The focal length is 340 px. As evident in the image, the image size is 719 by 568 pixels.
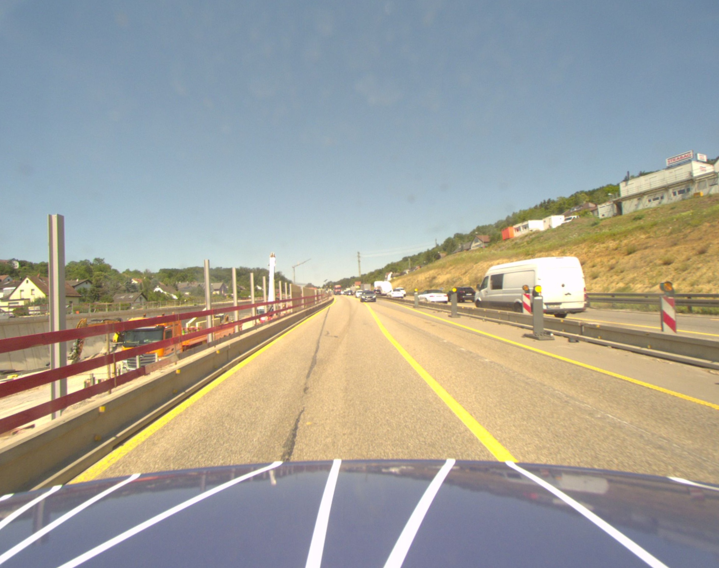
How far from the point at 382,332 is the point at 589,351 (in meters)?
6.27

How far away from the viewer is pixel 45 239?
7676 millimetres

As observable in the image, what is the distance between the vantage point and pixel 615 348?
7955 millimetres

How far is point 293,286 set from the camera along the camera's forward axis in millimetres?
53684

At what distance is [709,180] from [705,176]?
2.59 ft

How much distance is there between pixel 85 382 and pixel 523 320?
12.2 metres

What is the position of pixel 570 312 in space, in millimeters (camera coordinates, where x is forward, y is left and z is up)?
(12864, -7680, -1071)

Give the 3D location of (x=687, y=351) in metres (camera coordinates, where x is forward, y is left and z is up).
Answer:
(6.38, -5.84, -1.21)

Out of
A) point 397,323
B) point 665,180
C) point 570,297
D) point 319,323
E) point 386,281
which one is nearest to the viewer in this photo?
point 570,297

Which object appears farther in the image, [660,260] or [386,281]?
[386,281]

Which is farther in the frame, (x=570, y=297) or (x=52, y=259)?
(x=570, y=297)

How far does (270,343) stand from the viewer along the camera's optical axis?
10.2 meters

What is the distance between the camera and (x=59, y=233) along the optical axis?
7.89 meters

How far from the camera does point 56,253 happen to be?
25.5 feet

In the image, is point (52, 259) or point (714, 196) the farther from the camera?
point (714, 196)

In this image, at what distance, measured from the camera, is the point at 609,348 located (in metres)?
8.11

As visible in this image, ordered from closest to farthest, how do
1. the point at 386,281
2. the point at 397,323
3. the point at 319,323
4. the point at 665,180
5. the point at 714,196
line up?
the point at 397,323, the point at 319,323, the point at 714,196, the point at 665,180, the point at 386,281

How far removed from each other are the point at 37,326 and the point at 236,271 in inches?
920

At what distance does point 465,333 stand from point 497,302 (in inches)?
248

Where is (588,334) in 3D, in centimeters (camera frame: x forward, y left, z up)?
(891, -577, -130)

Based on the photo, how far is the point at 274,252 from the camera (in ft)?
230

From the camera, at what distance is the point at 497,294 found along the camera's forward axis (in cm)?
1706

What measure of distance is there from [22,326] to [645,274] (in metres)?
50.0
